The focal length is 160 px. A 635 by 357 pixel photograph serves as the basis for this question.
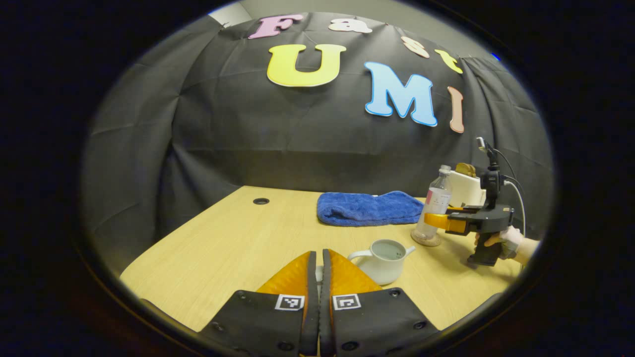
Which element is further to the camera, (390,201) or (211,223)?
(390,201)

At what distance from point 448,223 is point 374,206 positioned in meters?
0.252

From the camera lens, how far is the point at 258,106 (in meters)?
0.540

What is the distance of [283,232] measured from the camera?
35.6 cm

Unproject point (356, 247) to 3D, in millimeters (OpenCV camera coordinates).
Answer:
(87, 162, 315)

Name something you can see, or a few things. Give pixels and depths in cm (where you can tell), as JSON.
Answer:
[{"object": "white teapot", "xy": [383, 258]}, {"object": "wooden table", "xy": [233, 243], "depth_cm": 28.0}]

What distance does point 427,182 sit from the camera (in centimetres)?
65.8

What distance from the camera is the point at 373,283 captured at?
80mm

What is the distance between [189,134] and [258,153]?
37.8 cm

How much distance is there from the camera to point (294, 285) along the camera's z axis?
3.20 inches

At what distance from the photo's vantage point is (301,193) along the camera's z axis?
648 millimetres

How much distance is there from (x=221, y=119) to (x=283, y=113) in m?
0.269

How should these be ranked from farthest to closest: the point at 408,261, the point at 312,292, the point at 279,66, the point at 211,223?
1. the point at 279,66
2. the point at 211,223
3. the point at 408,261
4. the point at 312,292

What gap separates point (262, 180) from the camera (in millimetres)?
655

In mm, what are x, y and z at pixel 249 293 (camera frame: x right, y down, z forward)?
(-38, 70, 62)

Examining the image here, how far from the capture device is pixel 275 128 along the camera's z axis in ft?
1.901

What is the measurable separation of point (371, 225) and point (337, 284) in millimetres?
360

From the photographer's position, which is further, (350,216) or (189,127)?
(189,127)
